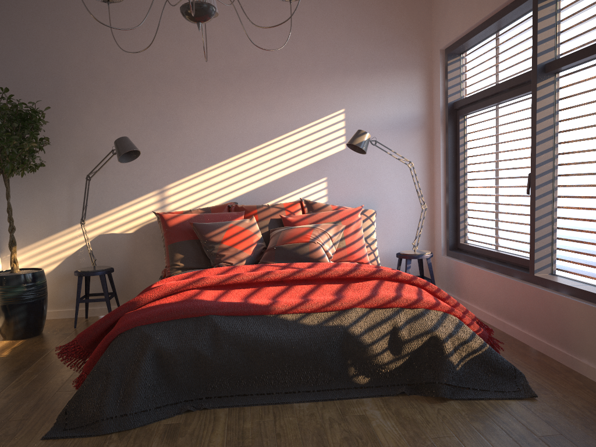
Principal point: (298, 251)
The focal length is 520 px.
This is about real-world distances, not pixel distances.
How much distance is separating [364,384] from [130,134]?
3.28 metres

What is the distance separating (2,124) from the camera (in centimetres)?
401

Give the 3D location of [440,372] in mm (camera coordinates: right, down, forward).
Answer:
(751, 632, 2709)

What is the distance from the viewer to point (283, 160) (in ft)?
16.2

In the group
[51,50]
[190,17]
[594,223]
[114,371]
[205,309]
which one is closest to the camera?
[190,17]

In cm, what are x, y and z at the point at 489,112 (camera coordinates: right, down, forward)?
(159, -115, 426)

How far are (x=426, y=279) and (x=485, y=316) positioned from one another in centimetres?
82

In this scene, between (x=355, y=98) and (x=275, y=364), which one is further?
(x=355, y=98)

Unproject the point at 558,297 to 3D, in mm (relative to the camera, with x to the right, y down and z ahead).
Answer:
(1598, 278, 3161)

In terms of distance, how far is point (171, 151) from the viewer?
483cm

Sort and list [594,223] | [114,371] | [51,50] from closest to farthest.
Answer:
[114,371], [594,223], [51,50]

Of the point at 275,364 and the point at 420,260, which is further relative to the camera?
the point at 420,260

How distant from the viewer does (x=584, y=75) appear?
3.08 m

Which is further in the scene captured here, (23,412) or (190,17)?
(23,412)

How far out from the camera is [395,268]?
5.19 m

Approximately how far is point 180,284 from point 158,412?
72 centimetres

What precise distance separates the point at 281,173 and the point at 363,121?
94cm

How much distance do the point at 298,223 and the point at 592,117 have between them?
7.59ft

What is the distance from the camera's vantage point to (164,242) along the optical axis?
180 inches

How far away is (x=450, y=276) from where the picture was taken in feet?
15.8

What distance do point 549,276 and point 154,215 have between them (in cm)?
340

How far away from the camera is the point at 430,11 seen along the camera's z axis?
4.93 meters

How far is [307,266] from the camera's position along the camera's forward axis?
3.40m
